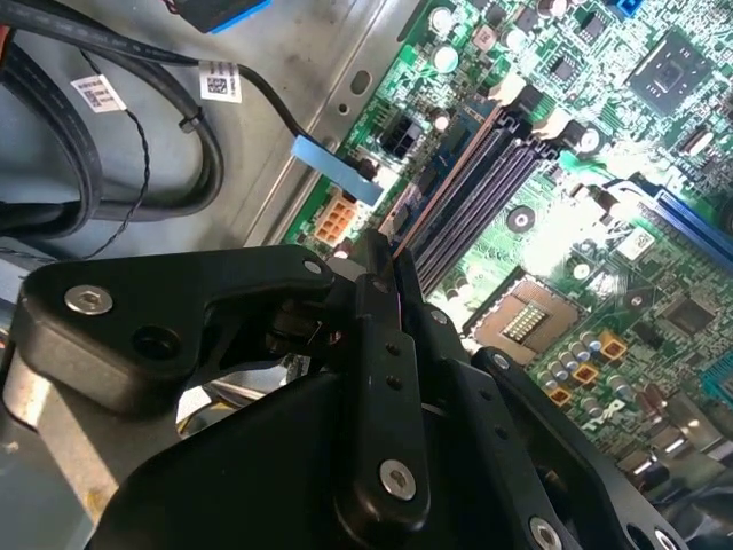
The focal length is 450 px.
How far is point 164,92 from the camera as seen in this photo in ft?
0.528

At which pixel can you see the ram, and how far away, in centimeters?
(448, 178), 17.1 centimeters

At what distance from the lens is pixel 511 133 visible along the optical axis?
16.6 cm

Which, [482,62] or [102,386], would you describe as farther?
[482,62]

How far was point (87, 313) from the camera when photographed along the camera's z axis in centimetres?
6.7

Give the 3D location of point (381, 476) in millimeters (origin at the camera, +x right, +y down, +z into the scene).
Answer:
(2, 28, 62)

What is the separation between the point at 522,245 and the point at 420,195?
54 millimetres

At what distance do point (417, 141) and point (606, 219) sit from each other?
0.293 feet

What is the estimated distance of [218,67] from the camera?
0.153 metres

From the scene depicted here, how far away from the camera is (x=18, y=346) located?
0.066 m

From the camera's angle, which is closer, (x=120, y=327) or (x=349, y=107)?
(x=120, y=327)

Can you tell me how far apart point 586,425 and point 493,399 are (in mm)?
202

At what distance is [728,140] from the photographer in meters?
0.177

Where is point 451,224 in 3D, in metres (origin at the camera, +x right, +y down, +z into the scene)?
(0.035, -0.021, 0.185)

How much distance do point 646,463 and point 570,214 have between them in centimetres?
17.0

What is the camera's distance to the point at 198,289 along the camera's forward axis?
84mm

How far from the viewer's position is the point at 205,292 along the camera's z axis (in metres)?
0.084

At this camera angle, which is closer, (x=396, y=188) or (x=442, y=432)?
(x=442, y=432)
